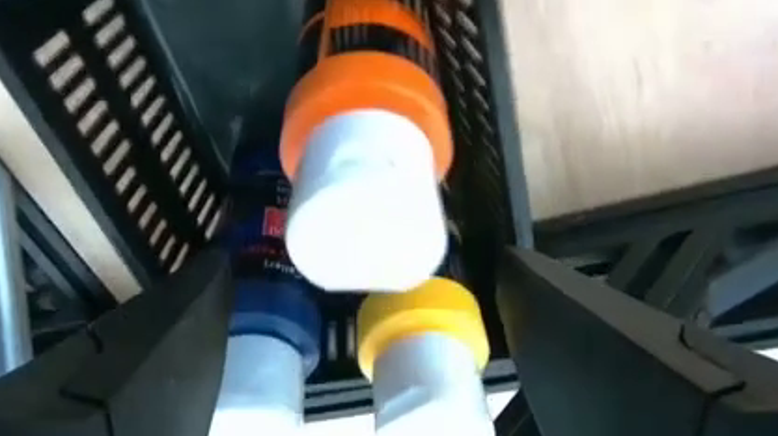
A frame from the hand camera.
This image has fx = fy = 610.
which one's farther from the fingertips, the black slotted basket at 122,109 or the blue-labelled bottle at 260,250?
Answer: black slotted basket
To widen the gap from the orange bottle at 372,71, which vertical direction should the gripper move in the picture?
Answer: down
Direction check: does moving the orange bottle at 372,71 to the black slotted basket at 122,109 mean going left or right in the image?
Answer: left
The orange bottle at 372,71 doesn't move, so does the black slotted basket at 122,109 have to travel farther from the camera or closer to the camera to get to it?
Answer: closer
